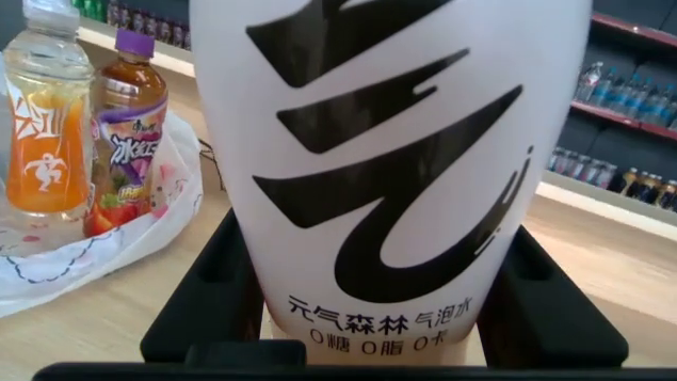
If I'm looking through this camera, how far away is point column 347, row 216, in inches?
=> 2.4 in
distance from camera to point column 613, row 316, in inches?
=> 20.9 in
Distance, point column 613, row 316 to point column 363, row 223, in inches?
=> 25.5 in
Under 8.8 in from the camera, point column 71, row 280? Write 1 for yes and 0 for no.
=> 0
i need the depth for point column 408, row 14
(in inches)
=> 1.8 in
Camera distance of point column 363, row 223, in inches?
=> 2.4 in
Quick one: depth of point column 26, row 108, in inches?
=> 12.7 in
Estimate, in the real 3D scene, the distance from point column 347, row 216 to point column 533, row 339. (in inches)
=> 1.7 in
